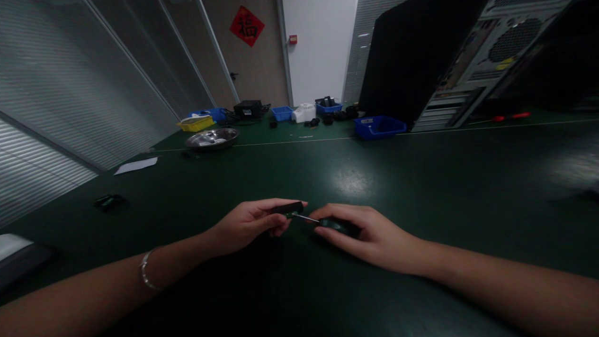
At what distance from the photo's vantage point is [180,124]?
0.677 m

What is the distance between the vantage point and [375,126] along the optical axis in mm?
552

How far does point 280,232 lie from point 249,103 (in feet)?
2.898

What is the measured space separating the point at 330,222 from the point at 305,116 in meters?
0.639

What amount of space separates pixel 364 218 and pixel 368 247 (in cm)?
3.7

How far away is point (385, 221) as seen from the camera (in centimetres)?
18.3

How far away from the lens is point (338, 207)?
195 mm

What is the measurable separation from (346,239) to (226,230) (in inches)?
5.78

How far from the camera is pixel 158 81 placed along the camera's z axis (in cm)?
158.7

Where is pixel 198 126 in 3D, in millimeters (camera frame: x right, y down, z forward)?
(-518, -287, 706)

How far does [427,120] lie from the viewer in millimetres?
501

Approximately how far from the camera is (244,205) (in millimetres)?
203

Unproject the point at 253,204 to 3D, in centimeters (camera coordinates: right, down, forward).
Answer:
(-6.5, 6.7, 20.6)

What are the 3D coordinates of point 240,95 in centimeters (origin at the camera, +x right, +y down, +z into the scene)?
(-110.9, -182.2, 260.6)

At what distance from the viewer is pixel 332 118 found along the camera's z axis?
0.674 meters

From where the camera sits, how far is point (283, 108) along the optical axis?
2.674 ft

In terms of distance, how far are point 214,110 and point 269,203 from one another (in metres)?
0.971
